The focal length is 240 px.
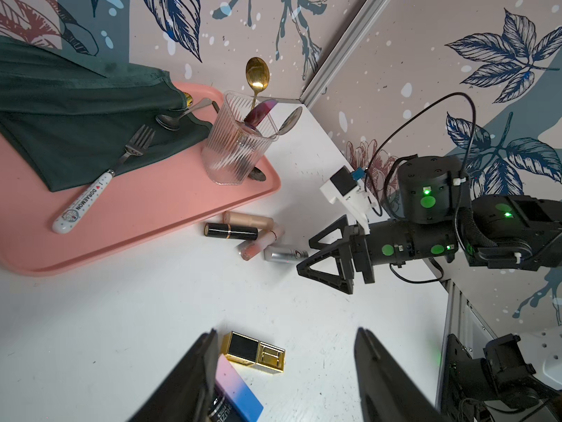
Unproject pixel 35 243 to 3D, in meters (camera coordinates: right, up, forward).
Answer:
(-0.234, -0.029, 0.232)

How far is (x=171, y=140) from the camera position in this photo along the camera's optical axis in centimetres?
37.9

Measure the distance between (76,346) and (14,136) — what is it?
221 mm

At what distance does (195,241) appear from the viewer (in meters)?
0.328

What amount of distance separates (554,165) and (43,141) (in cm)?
94.1

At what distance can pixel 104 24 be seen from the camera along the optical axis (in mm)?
351

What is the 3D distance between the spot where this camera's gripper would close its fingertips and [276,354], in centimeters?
22.4

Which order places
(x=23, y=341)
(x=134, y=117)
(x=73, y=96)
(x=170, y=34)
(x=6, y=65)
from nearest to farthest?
(x=23, y=341) → (x=6, y=65) → (x=73, y=96) → (x=134, y=117) → (x=170, y=34)

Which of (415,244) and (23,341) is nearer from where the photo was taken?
(23,341)

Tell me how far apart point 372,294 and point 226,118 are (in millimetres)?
412

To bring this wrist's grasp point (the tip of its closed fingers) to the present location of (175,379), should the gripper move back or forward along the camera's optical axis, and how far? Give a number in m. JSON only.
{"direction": "back", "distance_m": 0.026}

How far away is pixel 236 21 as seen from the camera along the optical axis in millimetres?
486

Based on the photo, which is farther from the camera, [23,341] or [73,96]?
[73,96]

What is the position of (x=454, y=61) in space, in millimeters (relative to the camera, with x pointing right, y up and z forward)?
(440, 355, 581)

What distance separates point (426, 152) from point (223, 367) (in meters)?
0.718

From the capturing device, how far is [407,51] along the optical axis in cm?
63.3

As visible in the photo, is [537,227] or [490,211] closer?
[537,227]

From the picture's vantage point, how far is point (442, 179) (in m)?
0.263

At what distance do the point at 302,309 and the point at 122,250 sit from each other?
0.254 metres

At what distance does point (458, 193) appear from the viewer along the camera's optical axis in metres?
0.265

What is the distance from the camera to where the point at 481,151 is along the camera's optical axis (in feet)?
1.976

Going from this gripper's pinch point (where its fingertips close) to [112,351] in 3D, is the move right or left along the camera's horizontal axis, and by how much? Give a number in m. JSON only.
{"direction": "left", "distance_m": 0.159}

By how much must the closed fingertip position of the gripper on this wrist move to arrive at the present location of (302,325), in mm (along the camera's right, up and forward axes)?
(29, -111, 258)

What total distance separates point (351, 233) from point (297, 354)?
171mm

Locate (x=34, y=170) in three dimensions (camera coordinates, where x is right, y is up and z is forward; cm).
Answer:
(-26.7, 4.2, 26.2)

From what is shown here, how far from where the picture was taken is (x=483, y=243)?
0.264m

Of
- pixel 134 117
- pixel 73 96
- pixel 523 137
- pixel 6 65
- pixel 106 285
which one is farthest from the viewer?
pixel 523 137
